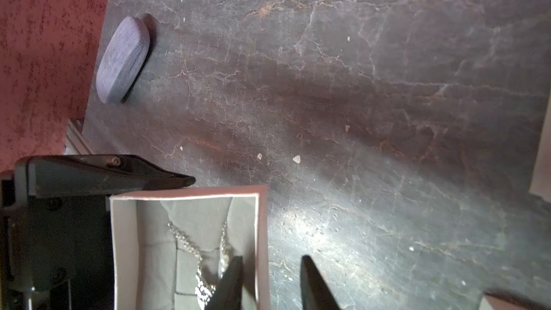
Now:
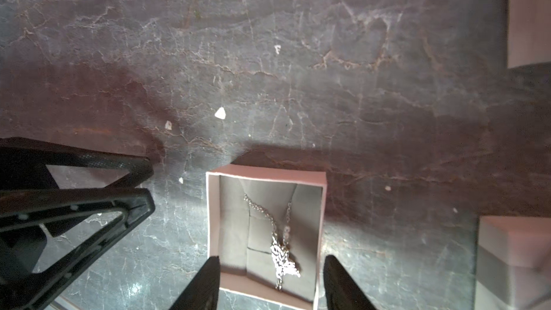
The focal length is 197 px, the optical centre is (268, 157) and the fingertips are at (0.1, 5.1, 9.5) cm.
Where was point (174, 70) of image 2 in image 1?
[271, 121]
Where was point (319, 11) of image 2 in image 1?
[384, 111]
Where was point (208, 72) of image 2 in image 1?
[294, 129]
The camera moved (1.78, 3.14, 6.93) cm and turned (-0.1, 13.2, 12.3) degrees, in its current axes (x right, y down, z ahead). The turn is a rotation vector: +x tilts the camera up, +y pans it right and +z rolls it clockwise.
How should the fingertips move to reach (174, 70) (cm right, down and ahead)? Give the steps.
In image 1: (271, 121)
Lens distortion: small
With the camera's turn undone = (271, 121) rotated by (0.1, -13.2, -12.3) degrees = (217, 125)
Disparity in y = 125 - 70 = 55 px
Pixels from centre = 125 - 157 = -32 px
Depth = (focal length * move down - pixels from centre * move ahead) / disparity = (197 * 3.14 - (-32) * 6.93) / 55 = (618.58 - (-221.76)) / 55 = 840.34 / 55 = 15.3 cm
Right of the camera ~ -7.3 cm
Down from the camera ~ -6.3 cm
Offset = (right, down, depth) - fingertips = (-7.3, -6.3, 15.3) - (0.1, 5.1, 9.5) = (-7.4, -11.4, 5.8) cm
Would closing now pinch that exact spot? no
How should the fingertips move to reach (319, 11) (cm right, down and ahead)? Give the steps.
In image 1: (384, 111)
Lens distortion: small
With the camera's turn undone = (384, 111) rotated by (0.1, -13.2, -12.3) degrees = (319, 98)
Disparity in y = 98 - 11 = 87 px
Pixels from centre = 98 - 157 = -59 px
Depth = (focal length * move down - pixels from centre * move ahead) / disparity = (197 * 3.14 - (-59) * 6.93) / 87 = (618.58 - (-408.87)) / 87 = 1027.45 / 87 = 11.8 cm
Right of the camera ~ 3.1 cm
Down from the camera ~ -8.1 cm
Offset = (right, down, depth) - fingertips = (3.1, -8.1, 11.8) - (0.1, 5.1, 9.5) = (3.0, -13.2, 2.3) cm
Would closing now pinch that exact spot? no
